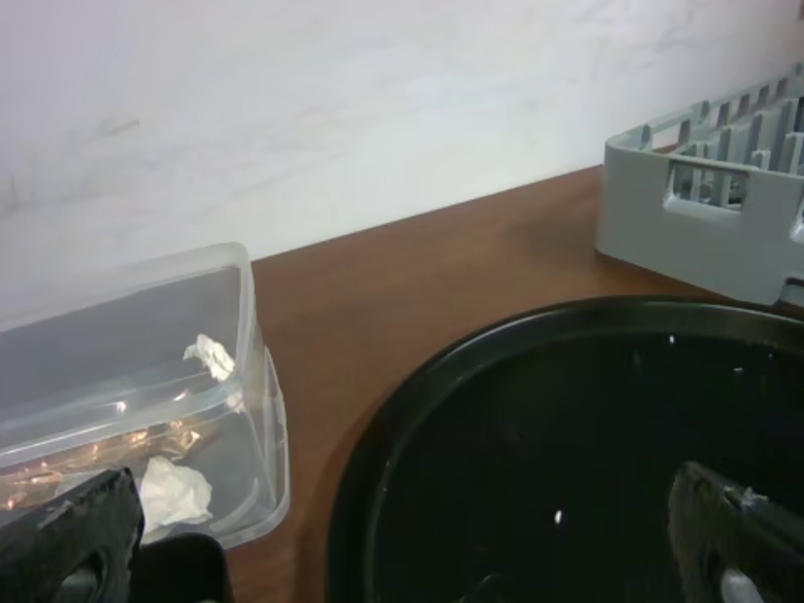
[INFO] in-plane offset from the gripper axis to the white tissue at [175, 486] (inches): 4.9 to the left, 5.6 down
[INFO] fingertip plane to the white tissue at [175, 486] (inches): 5.7
